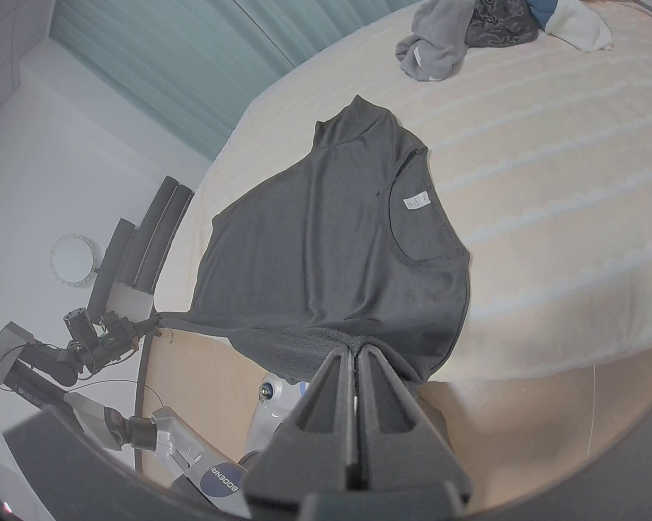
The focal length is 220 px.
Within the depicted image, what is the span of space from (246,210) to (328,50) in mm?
1056

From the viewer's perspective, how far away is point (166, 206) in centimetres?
196.7

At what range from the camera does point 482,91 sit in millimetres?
238

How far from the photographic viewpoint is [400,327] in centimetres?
21.7

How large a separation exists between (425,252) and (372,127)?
266 millimetres

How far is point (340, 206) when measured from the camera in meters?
0.337

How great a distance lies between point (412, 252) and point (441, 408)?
0.488 m

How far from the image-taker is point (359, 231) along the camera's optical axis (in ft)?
0.978

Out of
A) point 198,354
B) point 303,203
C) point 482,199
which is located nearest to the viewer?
point 482,199

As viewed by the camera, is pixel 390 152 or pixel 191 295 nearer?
pixel 390 152

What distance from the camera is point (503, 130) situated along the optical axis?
0.670ft

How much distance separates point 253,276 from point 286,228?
0.112m

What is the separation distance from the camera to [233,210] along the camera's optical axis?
589 mm

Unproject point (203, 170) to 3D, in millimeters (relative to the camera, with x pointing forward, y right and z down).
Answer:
(2341, -1496, -1036)

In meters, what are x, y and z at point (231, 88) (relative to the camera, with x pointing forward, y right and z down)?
(1.472, -0.854, -1.427)

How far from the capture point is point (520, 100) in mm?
193

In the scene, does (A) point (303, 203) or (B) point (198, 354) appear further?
(B) point (198, 354)

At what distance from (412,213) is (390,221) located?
3.0cm

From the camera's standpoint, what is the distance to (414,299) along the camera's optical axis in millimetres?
223

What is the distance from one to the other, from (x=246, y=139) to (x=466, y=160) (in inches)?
36.83

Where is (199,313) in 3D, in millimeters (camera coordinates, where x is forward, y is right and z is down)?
(508, -314, 135)

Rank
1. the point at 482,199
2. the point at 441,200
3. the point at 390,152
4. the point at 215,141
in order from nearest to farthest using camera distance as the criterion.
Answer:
the point at 482,199 → the point at 441,200 → the point at 390,152 → the point at 215,141

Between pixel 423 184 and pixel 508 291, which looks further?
pixel 423 184
